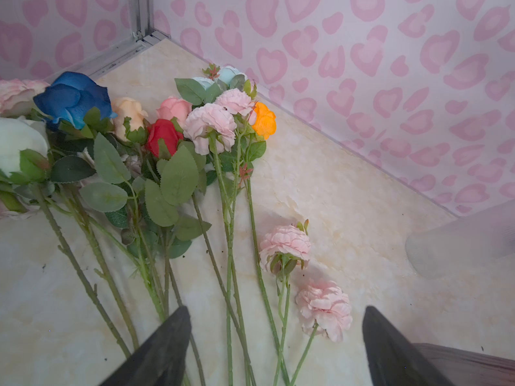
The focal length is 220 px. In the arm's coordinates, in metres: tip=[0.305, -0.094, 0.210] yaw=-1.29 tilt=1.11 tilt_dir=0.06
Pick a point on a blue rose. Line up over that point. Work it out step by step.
Blue rose: pixel (73, 93)
Spot straight below the gripper: (198, 342)
Error right in the image ≈ -0.176 m
Error up in the image ≈ 0.198 m
Image right, in the arm's axes = (cos(yaw), sin(yaw)) = (cos(-1.29), sin(-1.29)) = (0.277, -0.961)
Image up, in the arm's axes = (-sin(yaw), cos(yaw)) = (0.961, 0.277)
Move = error right × image right + error up × image up = -0.176 × (0.277, -0.961) + 0.198 × (0.961, 0.277) = (0.142, 0.224) m
Target = tip + move = (0.305, -0.094) + (0.142, 0.224) = (0.447, 0.130) m
Length of the move = √(0.142² + 0.224²) = 0.265 m
Lined up before the move (within 0.02 m)? 0.265 ≥ 0.02, so no
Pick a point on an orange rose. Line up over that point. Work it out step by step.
Orange rose: pixel (264, 126)
Spot straight below the gripper: (198, 342)
Error right in the image ≈ 0.053 m
Error up in the image ≈ 0.320 m
Image right, in the arm's axes = (cos(yaw), sin(yaw)) = (cos(-1.29), sin(-1.29)) = (0.277, -0.961)
Image up, in the arm's axes = (-sin(yaw), cos(yaw)) = (0.961, 0.277)
Move = error right × image right + error up × image up = 0.053 × (0.277, -0.961) + 0.320 × (0.961, 0.277) = (0.322, 0.038) m
Target = tip + move = (0.305, -0.094) + (0.322, 0.038) = (0.627, -0.056) m
Length of the move = √(0.322² + 0.038²) = 0.324 m
Lined up before the move (within 0.02 m)? 0.324 ≥ 0.02, so no
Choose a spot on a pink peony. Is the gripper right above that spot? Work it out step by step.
Pink peony: pixel (322, 302)
Spot straight below the gripper: (198, 342)
Error right in the image ≈ 0.135 m
Error up in the image ≈ 0.039 m
Image right, in the arm's axes = (cos(yaw), sin(yaw)) = (cos(-1.29), sin(-1.29)) = (0.277, -0.961)
Image up, in the arm's axes = (-sin(yaw), cos(yaw)) = (0.961, 0.277)
Move = error right × image right + error up × image up = 0.135 × (0.277, -0.961) + 0.039 × (0.961, 0.277) = (0.075, -0.119) m
Target = tip + move = (0.305, -0.094) + (0.075, -0.119) = (0.380, -0.213) m
Length of the move = √(0.075² + (-0.119)²) = 0.141 m
Lined up (within 0.02 m)? 0.141 ≥ 0.02, so no
